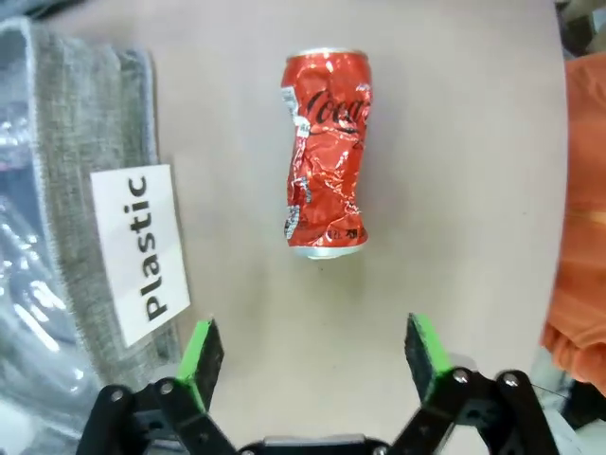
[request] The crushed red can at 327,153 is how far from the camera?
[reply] 19.7cm
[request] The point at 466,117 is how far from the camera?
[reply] 22.6cm
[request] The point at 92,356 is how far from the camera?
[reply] 16.2cm
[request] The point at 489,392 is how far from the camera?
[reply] 8.7cm
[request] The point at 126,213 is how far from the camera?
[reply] 19.3cm
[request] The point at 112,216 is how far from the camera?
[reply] 18.1cm
